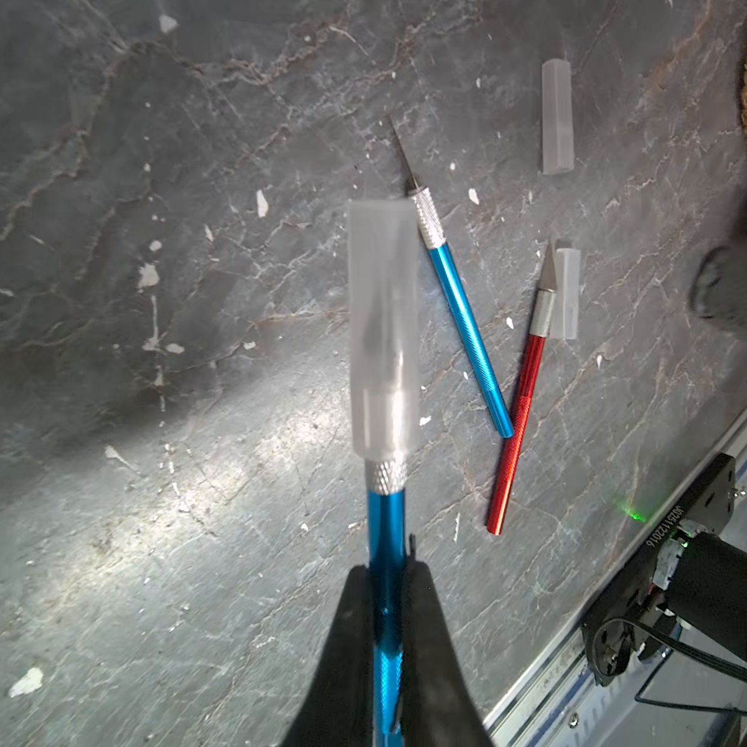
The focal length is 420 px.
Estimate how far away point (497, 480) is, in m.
0.21
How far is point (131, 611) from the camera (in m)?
0.13
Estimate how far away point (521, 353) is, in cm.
20.0
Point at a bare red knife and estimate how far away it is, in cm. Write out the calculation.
Pixel: (546, 299)
Opposite edges: (495, 535), (554, 259)
Size in the image = √((554 - 495)² + (535 - 259)²) = 282 px
Real size ≈ 12.6 cm
Depth = focal length · real size / size in the image = 420 · 12.6 / 282 = 18.8 cm
